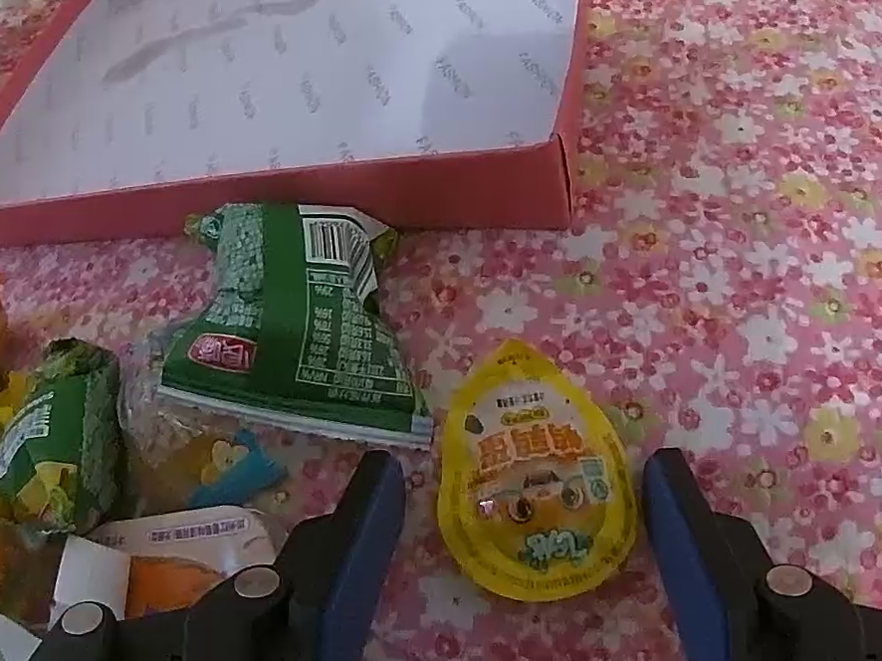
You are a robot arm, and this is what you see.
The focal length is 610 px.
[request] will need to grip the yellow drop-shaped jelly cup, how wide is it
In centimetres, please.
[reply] 3.5
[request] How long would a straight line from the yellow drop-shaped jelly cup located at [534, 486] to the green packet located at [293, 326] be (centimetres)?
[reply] 5.5
